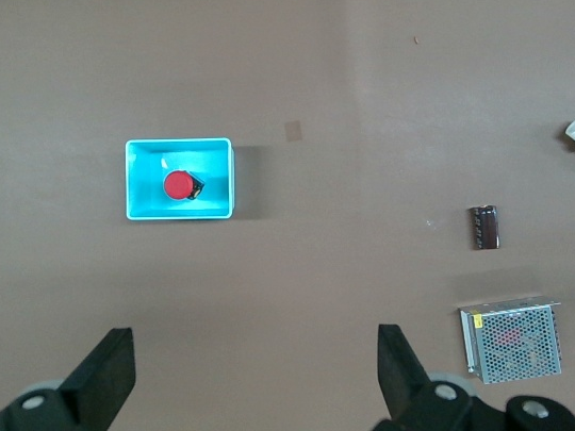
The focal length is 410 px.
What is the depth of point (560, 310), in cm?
60.8
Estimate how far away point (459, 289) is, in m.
0.613
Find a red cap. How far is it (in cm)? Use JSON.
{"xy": [178, 185], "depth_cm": 54.6}
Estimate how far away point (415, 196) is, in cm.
61.7
